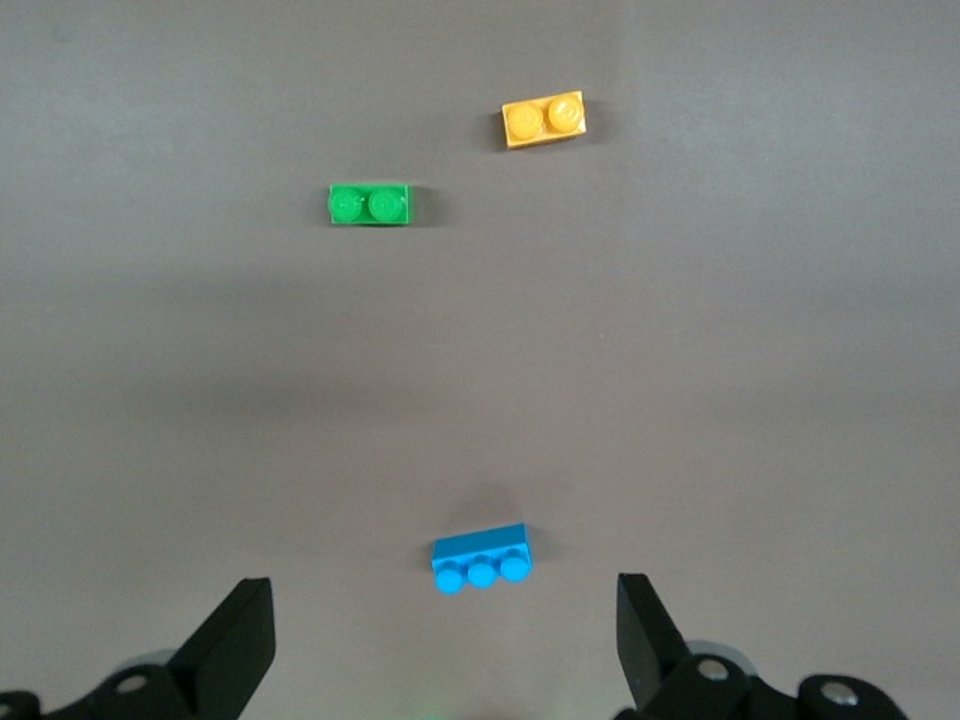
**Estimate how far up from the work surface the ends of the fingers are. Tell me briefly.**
The drop is 15.2 inches.

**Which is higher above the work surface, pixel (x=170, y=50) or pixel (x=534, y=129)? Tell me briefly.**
Pixel (x=534, y=129) is higher.

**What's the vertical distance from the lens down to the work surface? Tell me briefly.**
It's 20.7 inches up.

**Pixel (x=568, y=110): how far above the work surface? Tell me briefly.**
Its height is 1.7 inches.

